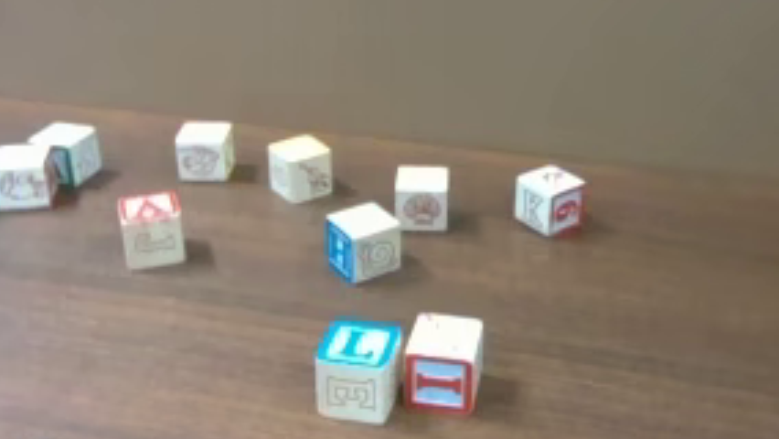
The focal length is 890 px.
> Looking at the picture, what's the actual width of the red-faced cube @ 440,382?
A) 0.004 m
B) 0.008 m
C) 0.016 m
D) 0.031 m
D)
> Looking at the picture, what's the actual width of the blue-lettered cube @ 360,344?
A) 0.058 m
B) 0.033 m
B)
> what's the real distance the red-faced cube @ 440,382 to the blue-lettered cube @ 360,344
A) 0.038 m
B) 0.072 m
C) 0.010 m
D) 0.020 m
A)
